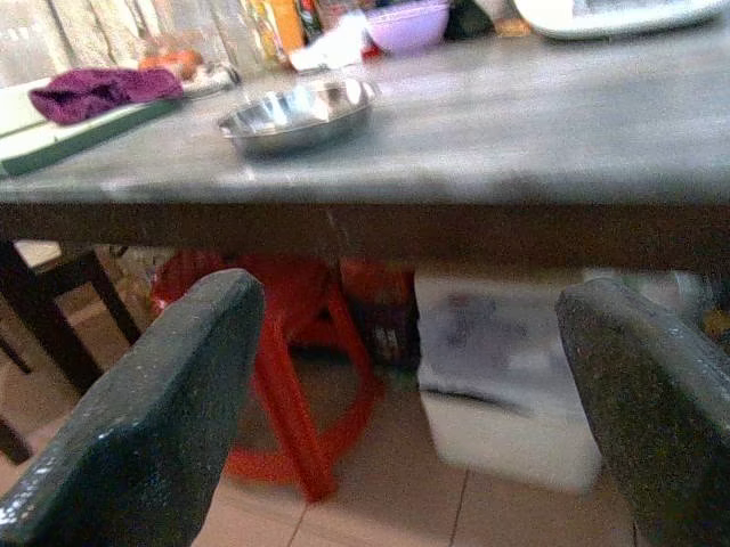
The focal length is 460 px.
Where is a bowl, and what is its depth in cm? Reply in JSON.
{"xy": [299, 113], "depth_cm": 47.7}
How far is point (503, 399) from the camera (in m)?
0.728
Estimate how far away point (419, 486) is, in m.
0.892
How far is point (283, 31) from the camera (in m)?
0.820
